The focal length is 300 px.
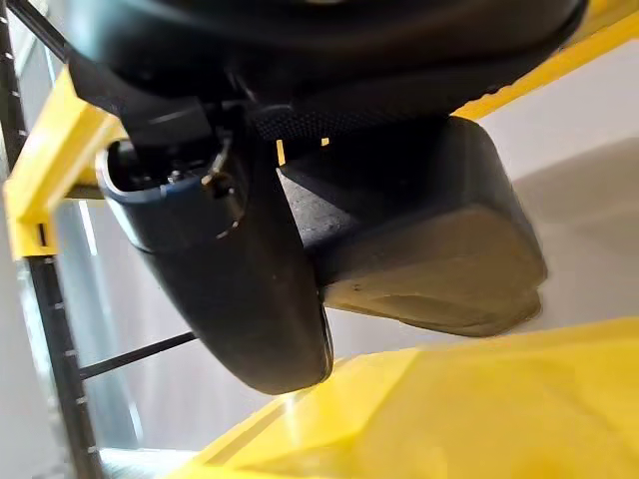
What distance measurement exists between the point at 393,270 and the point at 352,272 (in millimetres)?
11

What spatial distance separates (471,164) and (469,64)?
29mm

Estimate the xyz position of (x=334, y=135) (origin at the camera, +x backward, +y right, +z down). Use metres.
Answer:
(-0.063, 0.003, -0.024)

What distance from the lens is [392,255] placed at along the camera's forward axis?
2.92 inches

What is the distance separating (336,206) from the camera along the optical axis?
0.08 metres

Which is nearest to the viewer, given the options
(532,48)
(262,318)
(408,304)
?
(532,48)

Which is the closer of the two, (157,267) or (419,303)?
(157,267)

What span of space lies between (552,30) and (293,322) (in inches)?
2.86

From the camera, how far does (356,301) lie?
95 millimetres

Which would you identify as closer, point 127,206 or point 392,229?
point 127,206

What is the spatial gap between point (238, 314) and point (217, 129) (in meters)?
0.04

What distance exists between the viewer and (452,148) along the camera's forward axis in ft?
0.24

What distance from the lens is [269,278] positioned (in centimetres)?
6.3

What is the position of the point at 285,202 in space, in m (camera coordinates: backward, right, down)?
(-0.066, -0.008, -0.011)

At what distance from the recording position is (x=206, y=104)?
4.9 cm

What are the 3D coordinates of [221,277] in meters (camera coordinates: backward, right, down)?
(-0.061, -0.020, 0.006)

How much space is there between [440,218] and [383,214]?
0.01 metres

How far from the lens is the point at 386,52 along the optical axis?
4.6cm

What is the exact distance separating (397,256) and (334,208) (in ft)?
0.07

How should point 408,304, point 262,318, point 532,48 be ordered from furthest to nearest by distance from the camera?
point 408,304 > point 262,318 > point 532,48

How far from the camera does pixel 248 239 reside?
0.06m

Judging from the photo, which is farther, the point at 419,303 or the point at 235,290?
the point at 419,303

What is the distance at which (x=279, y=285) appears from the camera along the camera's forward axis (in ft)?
0.21
